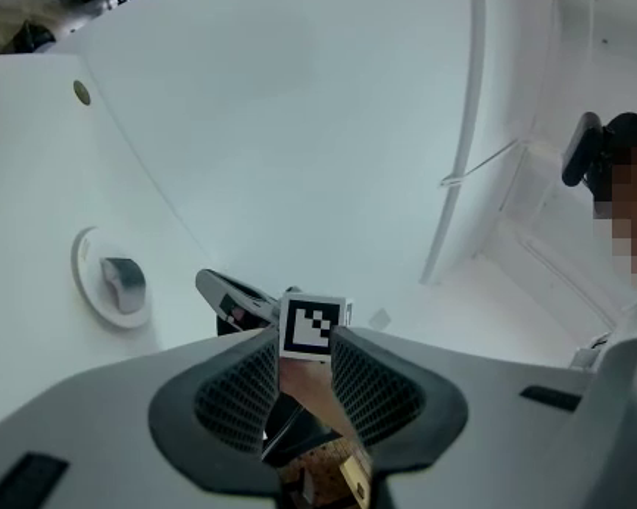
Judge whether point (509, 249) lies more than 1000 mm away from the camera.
Yes.
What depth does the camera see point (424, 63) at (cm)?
Depth: 63 cm.
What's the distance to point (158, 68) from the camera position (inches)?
Around 13 in.
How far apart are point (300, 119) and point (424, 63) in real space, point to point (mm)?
~574 mm
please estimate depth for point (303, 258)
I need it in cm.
108 cm, roughly.
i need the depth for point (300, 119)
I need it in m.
Estimated at 0.61 m.
